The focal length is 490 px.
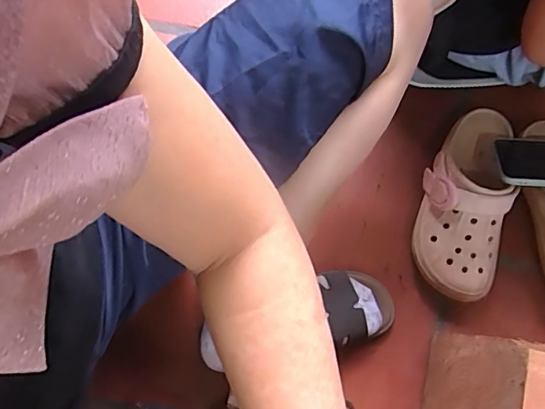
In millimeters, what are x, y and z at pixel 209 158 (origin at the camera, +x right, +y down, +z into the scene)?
(-30, -22, 238)

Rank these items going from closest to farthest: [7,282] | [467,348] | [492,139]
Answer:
[7,282], [467,348], [492,139]

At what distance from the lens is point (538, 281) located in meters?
0.599

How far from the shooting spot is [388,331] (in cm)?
61.0

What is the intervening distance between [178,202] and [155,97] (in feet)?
0.160

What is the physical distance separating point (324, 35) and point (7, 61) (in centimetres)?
26.6

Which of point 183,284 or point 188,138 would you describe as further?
point 183,284

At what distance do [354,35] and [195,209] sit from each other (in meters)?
0.205

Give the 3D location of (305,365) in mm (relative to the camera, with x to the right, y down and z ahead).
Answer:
(18, 89, 265)

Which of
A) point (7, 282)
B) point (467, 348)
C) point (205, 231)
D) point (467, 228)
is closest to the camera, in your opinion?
point (7, 282)

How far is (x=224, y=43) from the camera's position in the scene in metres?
0.401

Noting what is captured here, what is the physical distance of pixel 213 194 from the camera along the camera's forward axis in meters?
0.241

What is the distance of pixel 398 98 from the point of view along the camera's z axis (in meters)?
0.435

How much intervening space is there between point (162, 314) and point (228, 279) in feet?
1.253

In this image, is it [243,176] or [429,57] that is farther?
[429,57]

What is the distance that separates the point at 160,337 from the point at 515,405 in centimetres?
41.6

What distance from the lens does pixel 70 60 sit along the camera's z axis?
0.177 meters

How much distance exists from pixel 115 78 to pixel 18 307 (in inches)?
3.71

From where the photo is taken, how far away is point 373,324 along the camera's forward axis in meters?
0.566

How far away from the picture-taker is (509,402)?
15.26 inches

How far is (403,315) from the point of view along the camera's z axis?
610 millimetres

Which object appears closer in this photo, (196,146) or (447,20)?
(196,146)

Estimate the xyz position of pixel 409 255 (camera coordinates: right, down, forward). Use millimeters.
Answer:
(181, 68, 633)
